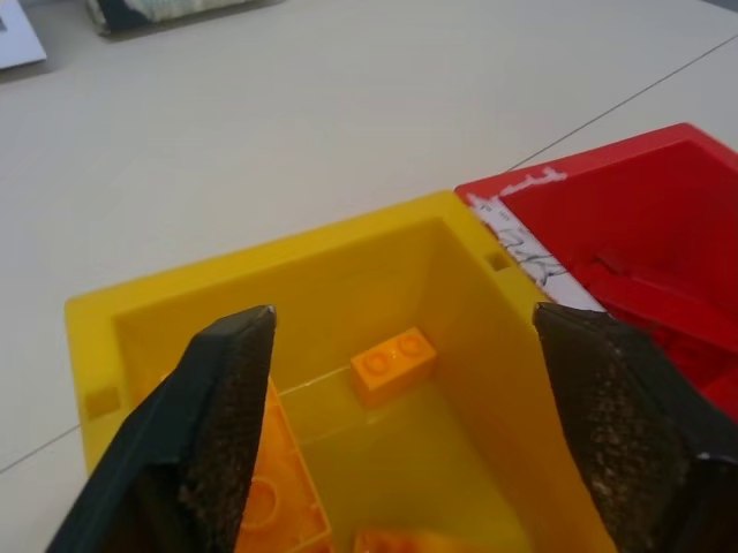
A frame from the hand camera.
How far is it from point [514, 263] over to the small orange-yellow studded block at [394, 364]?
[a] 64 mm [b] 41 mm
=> a
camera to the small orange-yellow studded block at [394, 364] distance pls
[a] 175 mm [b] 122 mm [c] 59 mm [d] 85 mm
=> a
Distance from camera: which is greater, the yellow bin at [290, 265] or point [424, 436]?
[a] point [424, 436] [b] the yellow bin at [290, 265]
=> a
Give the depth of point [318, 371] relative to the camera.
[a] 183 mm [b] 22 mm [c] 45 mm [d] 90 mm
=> a
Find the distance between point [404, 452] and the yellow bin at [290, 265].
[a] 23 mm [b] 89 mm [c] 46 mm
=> b
